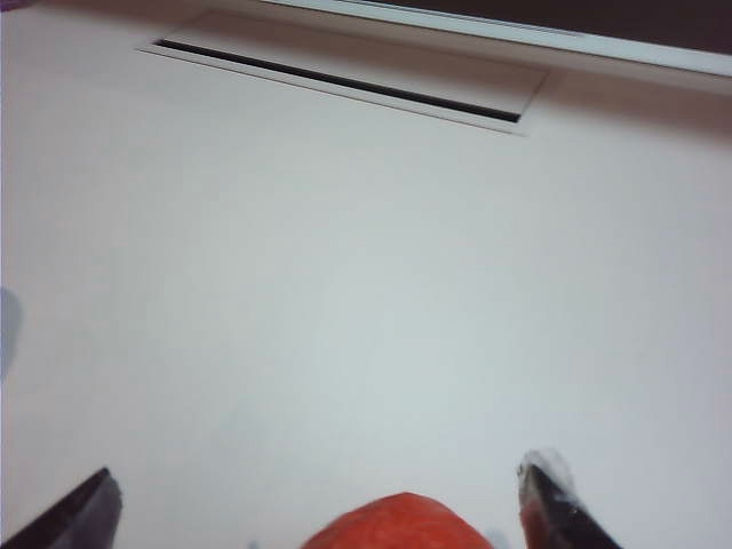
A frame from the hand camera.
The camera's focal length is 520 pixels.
- I need the approach-axis distance from the fingertips to the slot cover seen at (x=343, y=81).
- About 17.3 inches
- Verify: TCP axis passes within 0.7 inches of the slot cover seen at (x=343, y=81). Write 1 for yes and 0 for no.
- 0
